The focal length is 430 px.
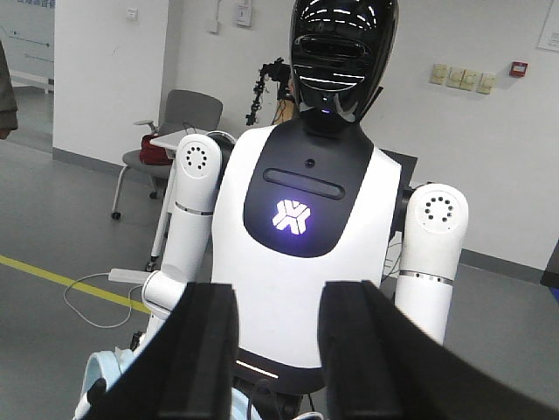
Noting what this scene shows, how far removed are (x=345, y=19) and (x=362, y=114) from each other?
0.512 feet

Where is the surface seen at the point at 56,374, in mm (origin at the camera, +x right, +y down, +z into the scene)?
(-888, 721, 1733)

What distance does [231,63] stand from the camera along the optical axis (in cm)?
359.4

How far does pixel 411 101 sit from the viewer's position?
3326 millimetres

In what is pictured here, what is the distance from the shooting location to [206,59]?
11.961 ft

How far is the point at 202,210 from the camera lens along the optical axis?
83.9 centimetres

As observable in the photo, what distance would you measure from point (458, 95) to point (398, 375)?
349.5cm

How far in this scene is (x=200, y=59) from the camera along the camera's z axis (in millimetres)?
3663

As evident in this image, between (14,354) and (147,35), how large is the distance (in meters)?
2.585

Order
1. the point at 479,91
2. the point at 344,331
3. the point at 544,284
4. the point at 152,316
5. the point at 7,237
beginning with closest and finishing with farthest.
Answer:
the point at 344,331, the point at 152,316, the point at 7,237, the point at 479,91, the point at 544,284

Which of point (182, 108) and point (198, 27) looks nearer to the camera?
point (182, 108)

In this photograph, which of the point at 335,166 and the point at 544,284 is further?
the point at 544,284

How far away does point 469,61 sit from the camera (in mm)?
3140

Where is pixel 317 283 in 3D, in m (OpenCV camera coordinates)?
(0.062, 0.138, 0.674)

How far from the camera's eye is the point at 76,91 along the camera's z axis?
3838 mm

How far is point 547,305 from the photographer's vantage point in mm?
3084

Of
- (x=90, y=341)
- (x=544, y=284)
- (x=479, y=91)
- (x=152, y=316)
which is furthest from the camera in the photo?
(x=544, y=284)

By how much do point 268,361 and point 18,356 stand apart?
5.075 ft

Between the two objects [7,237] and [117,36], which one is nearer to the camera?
[7,237]

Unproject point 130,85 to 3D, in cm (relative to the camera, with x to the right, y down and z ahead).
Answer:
(-125.1, -92.9, 366.0)

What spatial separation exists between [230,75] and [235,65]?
98mm

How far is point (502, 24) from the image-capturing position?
3.022 meters

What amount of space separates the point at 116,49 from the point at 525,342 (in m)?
3.666
